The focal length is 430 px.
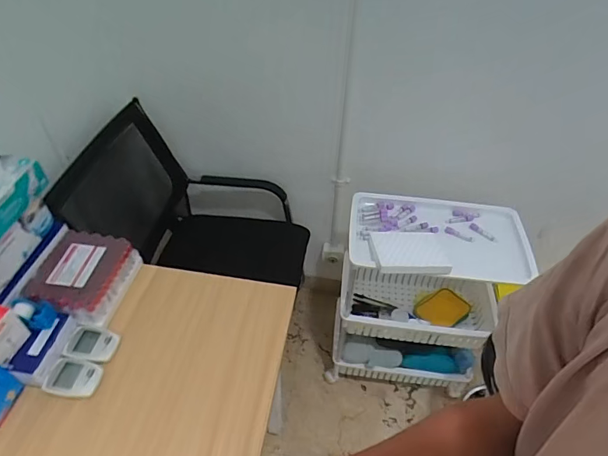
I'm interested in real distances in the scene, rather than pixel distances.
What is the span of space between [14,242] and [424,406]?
122.9cm

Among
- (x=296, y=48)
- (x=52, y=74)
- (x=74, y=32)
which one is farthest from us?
(x=52, y=74)

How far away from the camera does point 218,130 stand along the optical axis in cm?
105.2

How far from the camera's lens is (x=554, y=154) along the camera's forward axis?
1.11 meters

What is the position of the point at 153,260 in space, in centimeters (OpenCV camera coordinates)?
(-50.1, 10.8, 142.7)

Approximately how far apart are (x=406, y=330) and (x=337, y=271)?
16.07 inches

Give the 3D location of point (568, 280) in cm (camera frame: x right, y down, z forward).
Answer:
(18.2, 3.6, 29.1)

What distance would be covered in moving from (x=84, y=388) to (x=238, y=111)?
24.20 inches

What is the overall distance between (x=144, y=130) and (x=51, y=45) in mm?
353

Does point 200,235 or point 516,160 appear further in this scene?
point 200,235

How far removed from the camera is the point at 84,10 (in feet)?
2.31

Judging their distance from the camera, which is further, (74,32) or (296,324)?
(296,324)

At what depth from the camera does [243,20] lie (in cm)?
53.8

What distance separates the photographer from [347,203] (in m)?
1.30

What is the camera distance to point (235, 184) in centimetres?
126.6

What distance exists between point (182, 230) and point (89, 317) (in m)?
0.65

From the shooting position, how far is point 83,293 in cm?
75.3

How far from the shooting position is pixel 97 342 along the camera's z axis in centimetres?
75.4

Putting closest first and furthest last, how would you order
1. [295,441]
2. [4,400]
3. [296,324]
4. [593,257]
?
1. [593,257]
2. [4,400]
3. [295,441]
4. [296,324]

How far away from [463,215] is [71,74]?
949mm

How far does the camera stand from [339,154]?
1.10 metres

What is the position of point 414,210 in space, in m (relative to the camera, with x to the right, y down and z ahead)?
(0.289, -0.045, 1.115)

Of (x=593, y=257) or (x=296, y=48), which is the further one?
(x=296, y=48)
